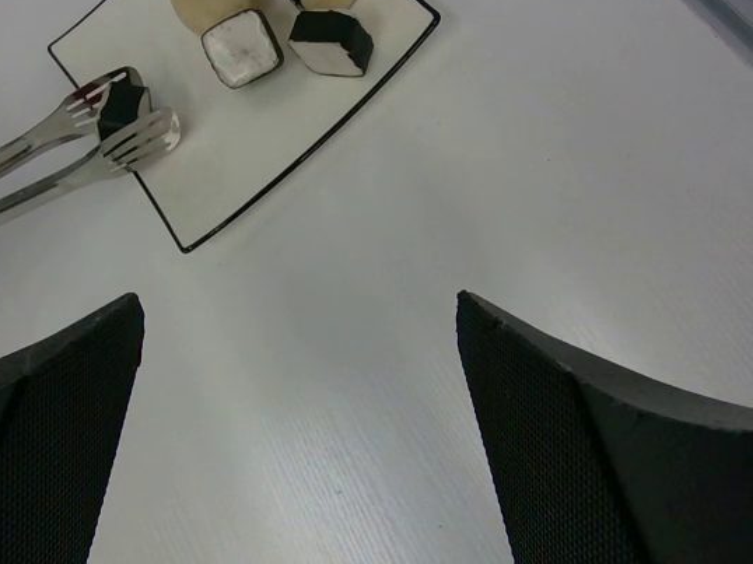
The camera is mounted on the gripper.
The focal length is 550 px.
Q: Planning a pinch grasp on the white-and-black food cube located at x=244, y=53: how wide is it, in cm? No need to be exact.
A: That'd be about 4 centimetres.
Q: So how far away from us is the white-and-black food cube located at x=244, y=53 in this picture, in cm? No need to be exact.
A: Its depth is about 35 centimetres.
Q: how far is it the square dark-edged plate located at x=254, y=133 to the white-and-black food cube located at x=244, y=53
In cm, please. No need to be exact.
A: Approximately 5 centimetres.
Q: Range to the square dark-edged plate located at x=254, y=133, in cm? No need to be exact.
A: Roughly 37 centimetres from the viewpoint.
